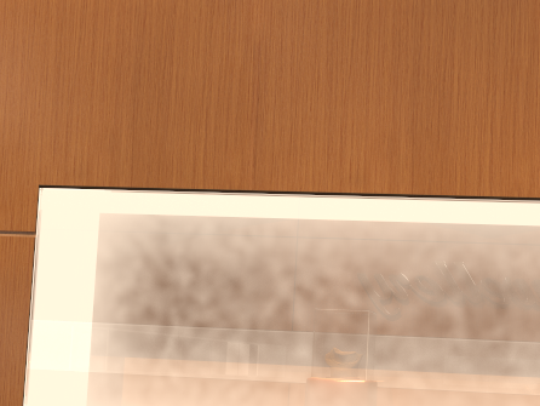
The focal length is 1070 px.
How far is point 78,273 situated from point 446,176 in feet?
2.21

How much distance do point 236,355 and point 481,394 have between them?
42cm

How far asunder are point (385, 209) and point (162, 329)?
44cm

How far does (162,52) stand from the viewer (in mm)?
1965

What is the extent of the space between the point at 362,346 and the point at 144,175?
1.62 feet

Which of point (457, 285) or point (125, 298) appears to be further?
point (125, 298)

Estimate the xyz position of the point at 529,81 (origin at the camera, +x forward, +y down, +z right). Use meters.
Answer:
(1.81, -0.21, 0.44)

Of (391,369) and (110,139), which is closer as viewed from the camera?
(391,369)

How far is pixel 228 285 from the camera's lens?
6.15 ft

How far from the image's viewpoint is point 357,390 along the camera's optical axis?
180 cm

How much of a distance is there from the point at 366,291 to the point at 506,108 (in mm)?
392

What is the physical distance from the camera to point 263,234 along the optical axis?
1876mm

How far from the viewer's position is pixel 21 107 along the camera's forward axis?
79.0 inches

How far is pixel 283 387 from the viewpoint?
1825 millimetres

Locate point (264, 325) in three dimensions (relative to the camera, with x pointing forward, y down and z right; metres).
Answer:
(1.85, 0.21, -0.01)

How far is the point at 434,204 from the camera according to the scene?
182 centimetres

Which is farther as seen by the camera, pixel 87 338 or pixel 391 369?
pixel 87 338

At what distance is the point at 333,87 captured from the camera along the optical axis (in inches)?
74.3

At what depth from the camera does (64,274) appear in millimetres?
1943

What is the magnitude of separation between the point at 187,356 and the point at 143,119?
0.43 metres

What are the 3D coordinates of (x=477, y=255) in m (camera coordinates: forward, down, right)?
(1.79, 0.09, 0.35)
